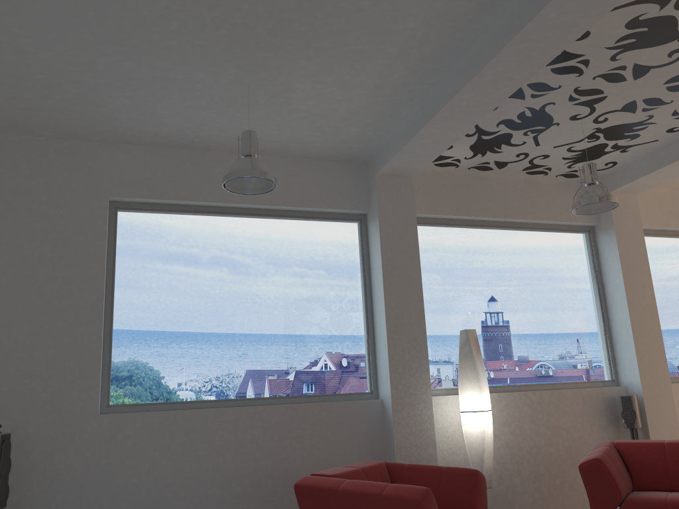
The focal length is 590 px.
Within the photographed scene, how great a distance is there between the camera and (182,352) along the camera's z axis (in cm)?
504

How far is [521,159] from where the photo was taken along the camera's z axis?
600cm

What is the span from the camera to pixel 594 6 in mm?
3325

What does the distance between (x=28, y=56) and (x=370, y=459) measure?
410 cm

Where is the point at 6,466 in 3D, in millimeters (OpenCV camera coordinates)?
(-2269, 1450, 4012)

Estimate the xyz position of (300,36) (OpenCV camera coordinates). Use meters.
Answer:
(-0.25, -1.41, 3.79)

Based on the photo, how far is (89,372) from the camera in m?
4.66

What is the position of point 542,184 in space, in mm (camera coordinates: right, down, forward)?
(2266, -780, 6556)

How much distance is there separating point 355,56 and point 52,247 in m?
2.88

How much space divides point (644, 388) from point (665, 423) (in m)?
0.41

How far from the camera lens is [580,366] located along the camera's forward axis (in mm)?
6280

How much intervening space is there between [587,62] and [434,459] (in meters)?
3.46

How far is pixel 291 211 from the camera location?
564cm

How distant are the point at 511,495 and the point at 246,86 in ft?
14.3

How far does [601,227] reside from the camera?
666 cm

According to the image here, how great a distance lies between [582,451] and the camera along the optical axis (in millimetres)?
5883

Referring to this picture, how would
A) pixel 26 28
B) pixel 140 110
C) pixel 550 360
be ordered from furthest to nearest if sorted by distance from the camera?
pixel 550 360 > pixel 140 110 > pixel 26 28

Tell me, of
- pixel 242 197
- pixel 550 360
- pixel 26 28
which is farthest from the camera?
pixel 550 360

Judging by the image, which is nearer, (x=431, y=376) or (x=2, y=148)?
(x=2, y=148)

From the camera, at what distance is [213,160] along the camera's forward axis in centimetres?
541

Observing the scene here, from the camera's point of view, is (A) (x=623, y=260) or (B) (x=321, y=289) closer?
(B) (x=321, y=289)

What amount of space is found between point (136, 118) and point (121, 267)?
1271mm
